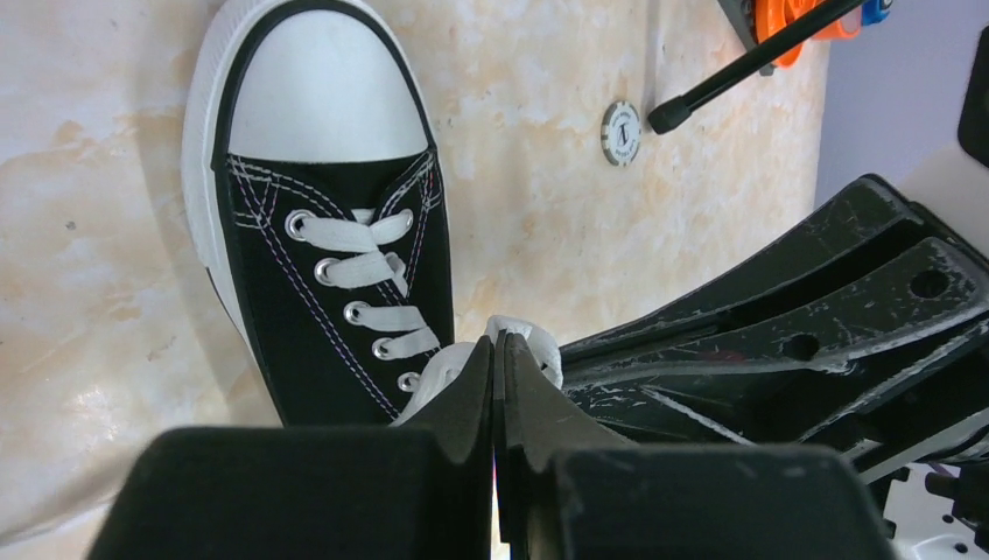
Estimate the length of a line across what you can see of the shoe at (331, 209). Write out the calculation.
Physical size ~ 8.6 cm
Endpoints: (189, 221), (444, 200)
Size in pixels = sqrt((444 - 189)**2 + (221 - 200)**2) = 256 px
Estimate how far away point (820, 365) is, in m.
0.137
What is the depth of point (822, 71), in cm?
57.8
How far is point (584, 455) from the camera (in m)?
0.033
